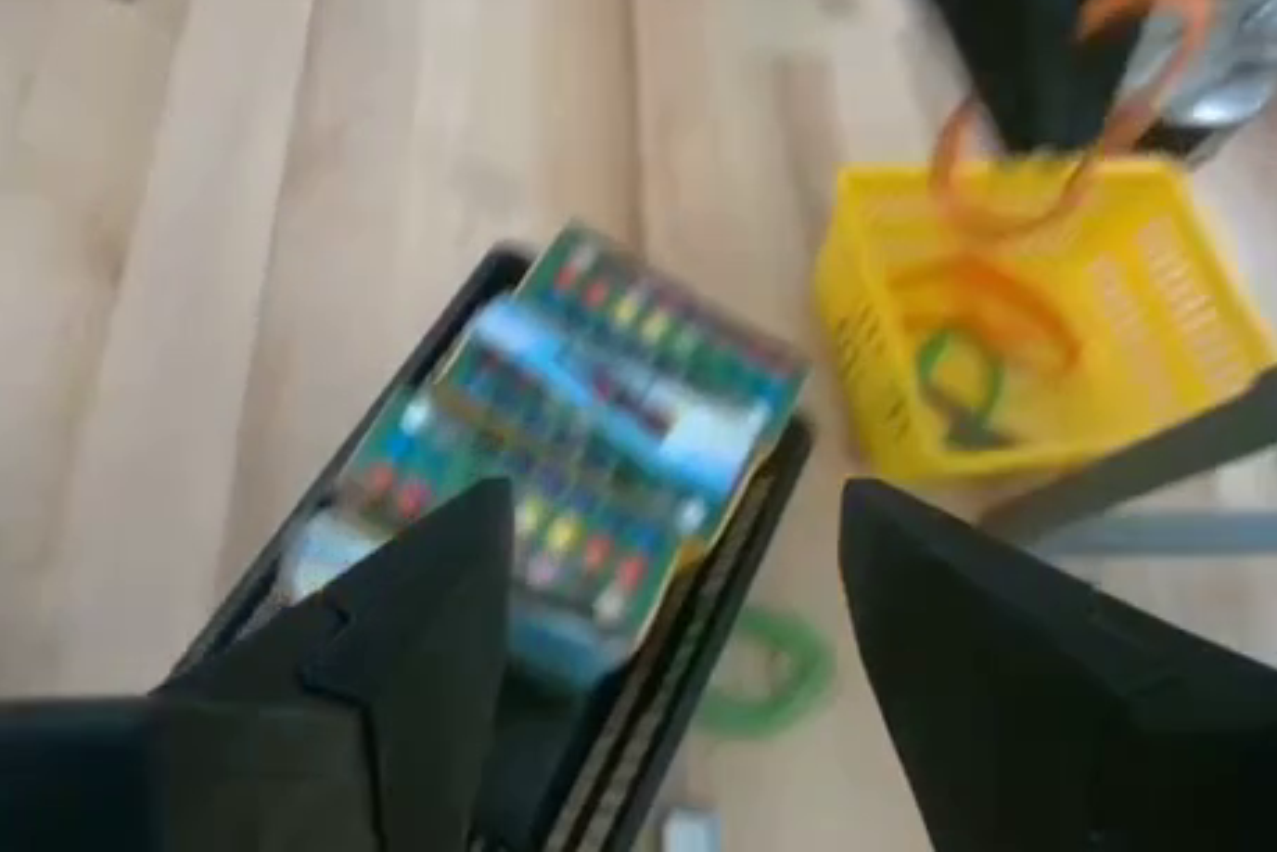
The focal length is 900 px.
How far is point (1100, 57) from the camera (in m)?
0.152
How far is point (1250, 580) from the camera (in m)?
0.343
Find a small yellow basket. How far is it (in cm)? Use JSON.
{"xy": [1119, 265], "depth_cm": 37.0}
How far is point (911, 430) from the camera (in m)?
0.284
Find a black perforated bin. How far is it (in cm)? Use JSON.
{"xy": [580, 753], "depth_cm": 26.2}
